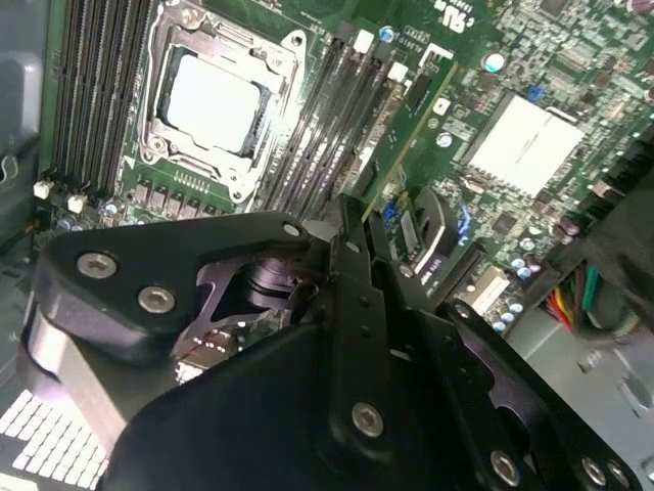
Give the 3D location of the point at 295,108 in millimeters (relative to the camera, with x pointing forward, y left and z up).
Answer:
(216, 16, 72)

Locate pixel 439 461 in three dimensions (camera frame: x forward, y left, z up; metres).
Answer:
(0.069, -0.020, -0.038)

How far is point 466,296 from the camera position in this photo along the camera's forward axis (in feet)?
0.886

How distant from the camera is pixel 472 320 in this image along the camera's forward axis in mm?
118

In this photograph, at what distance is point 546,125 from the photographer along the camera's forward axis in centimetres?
20.7

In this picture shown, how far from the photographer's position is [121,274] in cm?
7.2

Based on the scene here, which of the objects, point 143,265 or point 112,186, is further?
point 112,186

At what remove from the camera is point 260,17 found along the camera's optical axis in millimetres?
196

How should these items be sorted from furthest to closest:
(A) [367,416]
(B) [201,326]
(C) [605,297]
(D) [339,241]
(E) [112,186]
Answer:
1. (E) [112,186]
2. (C) [605,297]
3. (D) [339,241]
4. (B) [201,326]
5. (A) [367,416]

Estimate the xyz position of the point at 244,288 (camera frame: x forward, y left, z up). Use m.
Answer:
(0.108, 0.022, -0.012)

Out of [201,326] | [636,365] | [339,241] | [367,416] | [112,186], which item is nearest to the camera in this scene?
[367,416]

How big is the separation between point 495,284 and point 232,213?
0.170 m

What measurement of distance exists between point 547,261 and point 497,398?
178mm

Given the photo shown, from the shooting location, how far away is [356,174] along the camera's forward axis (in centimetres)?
23.2

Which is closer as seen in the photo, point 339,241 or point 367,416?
point 367,416

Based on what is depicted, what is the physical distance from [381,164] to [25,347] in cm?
18.6

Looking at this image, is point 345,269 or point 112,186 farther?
point 112,186

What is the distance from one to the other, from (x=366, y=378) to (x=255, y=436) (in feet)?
0.070

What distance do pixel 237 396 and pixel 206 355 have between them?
237 millimetres

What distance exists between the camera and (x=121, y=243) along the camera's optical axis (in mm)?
79

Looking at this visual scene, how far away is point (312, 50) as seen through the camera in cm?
20.2

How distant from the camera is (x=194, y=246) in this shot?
89 mm

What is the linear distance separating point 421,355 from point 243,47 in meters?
0.175
